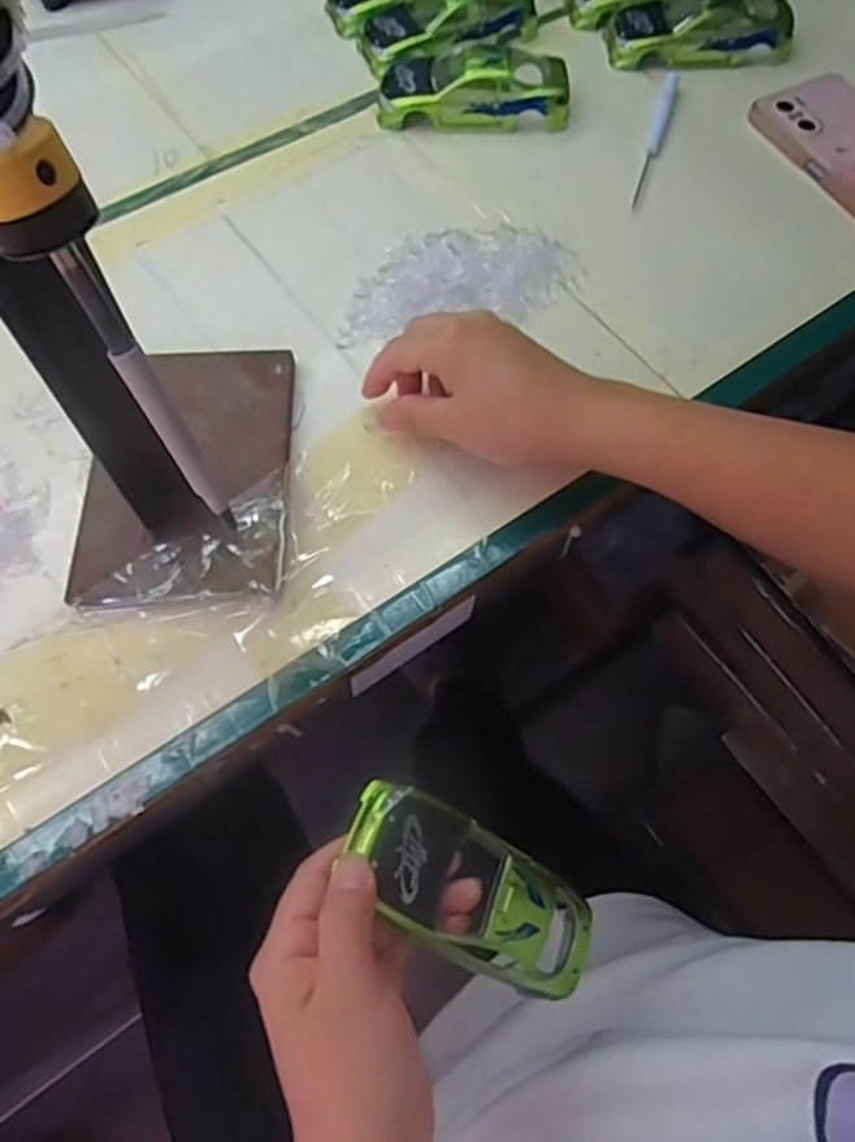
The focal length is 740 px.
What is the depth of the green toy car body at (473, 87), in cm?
49.7
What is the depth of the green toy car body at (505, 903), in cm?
31.1
